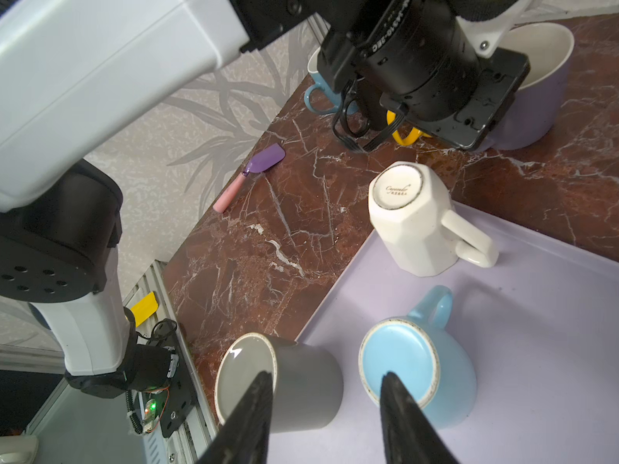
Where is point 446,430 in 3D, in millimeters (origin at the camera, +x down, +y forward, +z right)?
(167, 227, 124)

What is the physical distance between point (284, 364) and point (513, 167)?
32.1 centimetres

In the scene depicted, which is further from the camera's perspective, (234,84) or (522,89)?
(234,84)

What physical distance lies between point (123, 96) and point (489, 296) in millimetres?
320

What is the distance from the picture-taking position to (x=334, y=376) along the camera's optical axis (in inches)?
11.37

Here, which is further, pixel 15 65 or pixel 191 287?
pixel 191 287

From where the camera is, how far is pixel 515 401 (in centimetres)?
20.9

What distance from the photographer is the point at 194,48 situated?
0.124m

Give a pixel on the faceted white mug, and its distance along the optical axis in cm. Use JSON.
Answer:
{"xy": [414, 229], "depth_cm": 22.8}

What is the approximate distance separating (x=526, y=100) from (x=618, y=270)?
0.526 feet

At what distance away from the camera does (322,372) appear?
0.899 feet

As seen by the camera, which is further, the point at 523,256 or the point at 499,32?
the point at 523,256

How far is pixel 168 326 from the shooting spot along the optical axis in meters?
0.525

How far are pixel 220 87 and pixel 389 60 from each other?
61.4 cm

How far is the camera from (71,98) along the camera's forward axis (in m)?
0.131

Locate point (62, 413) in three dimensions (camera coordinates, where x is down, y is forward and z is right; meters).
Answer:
(0.397, 0.632, -0.573)

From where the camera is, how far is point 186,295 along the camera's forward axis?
0.557 meters

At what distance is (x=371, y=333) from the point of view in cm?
19.9
